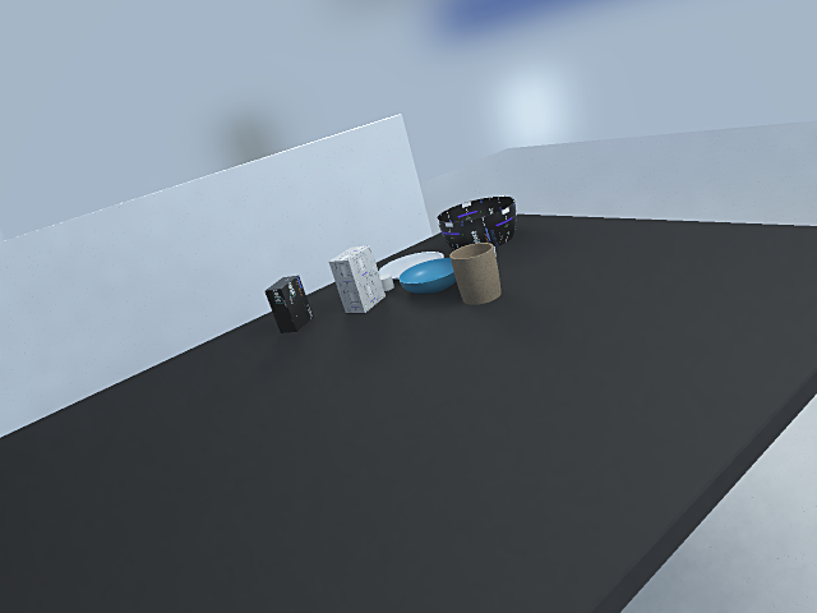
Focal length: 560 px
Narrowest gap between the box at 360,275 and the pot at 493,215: 0.198 metres
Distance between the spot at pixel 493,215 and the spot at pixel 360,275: 0.300 metres
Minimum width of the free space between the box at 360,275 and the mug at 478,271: 0.144 metres
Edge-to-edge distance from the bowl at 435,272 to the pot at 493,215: 0.093 metres
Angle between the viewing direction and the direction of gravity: 69°
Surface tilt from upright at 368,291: 0°
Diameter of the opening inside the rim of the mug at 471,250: 0.064 metres
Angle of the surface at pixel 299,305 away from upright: 0°
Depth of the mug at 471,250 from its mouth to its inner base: 0.076 metres
